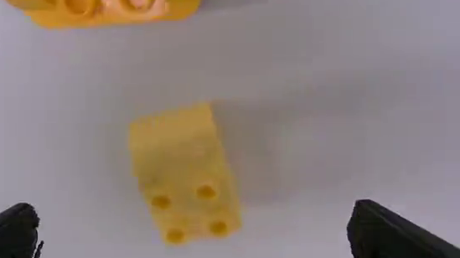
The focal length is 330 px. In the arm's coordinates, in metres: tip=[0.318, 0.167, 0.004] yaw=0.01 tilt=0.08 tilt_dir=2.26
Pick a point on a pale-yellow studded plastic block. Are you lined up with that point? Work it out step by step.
Pale-yellow studded plastic block: at (181, 169)
Where the gripper would land: (198, 178)
Offset right in the picture ≈ -0.006 m
Offset up in the picture ≈ 0.004 m
Picture right, in the arm's axes = (cos(yaw), sin(yaw)) = (cos(0.01), sin(0.01)) = (1.000, 0.010)
Picture up, in the arm's axes = (-sin(yaw), cos(yaw)) = (-0.010, 1.000)
Move = offset right · picture right + offset up · picture up = -0.006 · (1.000, 0.010) + 0.004 · (-0.010, 1.000) = (-0.006, 0.004) m
Goal = tip + move = (0.318, 0.167) + (-0.006, 0.004) = (0.312, 0.171) m
Length of the move = √((-0.006)² + 0.004²) = 0.007 m
Lined up (within 0.02 m)? 0.007 < 0.02, so yes
